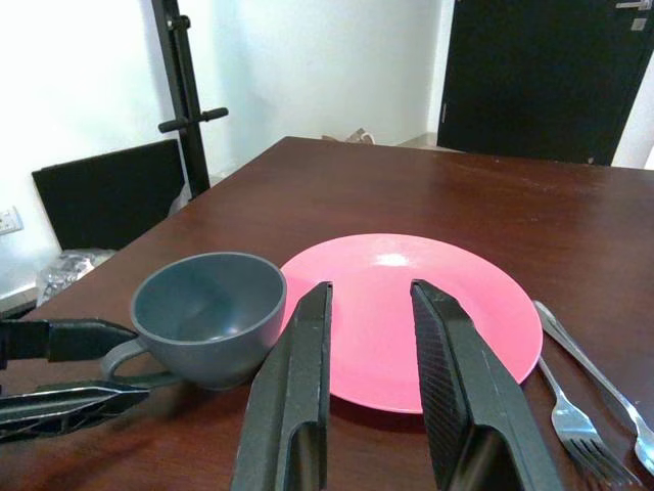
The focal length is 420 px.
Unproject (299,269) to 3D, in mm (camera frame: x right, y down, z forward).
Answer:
(-26, 26, 379)

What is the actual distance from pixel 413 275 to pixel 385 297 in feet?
0.146

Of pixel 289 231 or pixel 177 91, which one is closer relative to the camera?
pixel 289 231

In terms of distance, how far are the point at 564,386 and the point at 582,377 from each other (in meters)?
0.019

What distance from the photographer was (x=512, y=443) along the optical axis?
6.2cm

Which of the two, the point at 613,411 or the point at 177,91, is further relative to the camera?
the point at 177,91

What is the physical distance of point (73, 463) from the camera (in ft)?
0.777

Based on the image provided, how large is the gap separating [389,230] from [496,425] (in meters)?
0.430

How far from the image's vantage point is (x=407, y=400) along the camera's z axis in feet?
0.846

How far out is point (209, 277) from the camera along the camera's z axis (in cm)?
31.4

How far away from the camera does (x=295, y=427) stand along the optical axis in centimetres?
6.4

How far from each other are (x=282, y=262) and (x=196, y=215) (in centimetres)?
16.0

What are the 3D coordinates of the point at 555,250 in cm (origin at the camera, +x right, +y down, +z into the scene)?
(25.2, 1.0, 44.7)

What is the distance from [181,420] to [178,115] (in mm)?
1062

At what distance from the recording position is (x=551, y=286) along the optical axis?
0.389 meters

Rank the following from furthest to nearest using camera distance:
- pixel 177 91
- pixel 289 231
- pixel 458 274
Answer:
pixel 177 91 → pixel 289 231 → pixel 458 274

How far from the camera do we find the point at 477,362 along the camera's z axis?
7.5 centimetres

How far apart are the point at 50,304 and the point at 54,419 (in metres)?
0.194

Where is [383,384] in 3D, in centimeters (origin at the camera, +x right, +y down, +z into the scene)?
(3.8, 9.7, 27.6)

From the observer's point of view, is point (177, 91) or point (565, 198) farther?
point (177, 91)

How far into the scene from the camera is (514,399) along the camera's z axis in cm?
6.9

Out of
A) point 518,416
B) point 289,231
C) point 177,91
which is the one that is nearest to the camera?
point 518,416

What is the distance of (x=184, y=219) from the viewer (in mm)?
507
